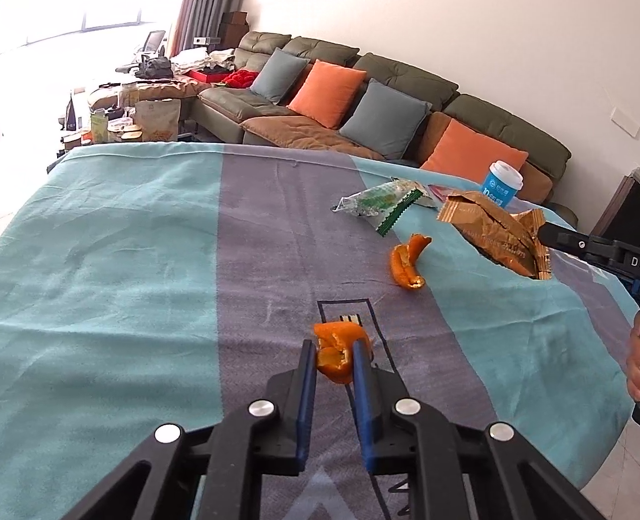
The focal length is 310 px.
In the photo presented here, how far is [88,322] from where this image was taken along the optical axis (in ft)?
0.457

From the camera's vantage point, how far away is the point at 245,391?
143 millimetres

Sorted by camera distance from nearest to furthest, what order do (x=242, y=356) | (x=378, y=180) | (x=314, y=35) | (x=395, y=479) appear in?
(x=395, y=479) → (x=242, y=356) → (x=378, y=180) → (x=314, y=35)

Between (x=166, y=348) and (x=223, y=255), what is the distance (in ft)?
0.285

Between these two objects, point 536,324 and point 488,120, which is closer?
point 536,324

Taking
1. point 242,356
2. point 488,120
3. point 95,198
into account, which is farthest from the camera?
point 488,120

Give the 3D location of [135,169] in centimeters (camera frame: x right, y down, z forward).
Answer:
(-19.2, -9.5, 27.0)

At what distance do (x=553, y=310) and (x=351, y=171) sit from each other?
0.293 metres

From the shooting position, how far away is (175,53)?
256.5cm

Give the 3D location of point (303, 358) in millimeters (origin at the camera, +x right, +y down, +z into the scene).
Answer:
(-6, 35, 105)

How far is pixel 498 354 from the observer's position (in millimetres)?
204

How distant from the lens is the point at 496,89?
1.327 meters

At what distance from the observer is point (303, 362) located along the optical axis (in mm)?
102

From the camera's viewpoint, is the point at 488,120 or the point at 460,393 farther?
the point at 488,120

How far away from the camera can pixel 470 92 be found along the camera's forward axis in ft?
4.736

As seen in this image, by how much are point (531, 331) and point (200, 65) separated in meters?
2.946

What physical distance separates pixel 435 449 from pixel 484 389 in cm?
15.1

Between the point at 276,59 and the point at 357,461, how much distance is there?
7.713 ft

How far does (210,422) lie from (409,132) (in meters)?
1.562

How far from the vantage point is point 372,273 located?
0.242m

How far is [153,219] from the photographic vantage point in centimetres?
22.1

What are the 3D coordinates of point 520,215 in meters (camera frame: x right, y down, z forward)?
(0.162, -0.037, 0.212)

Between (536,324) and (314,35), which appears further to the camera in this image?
(314,35)
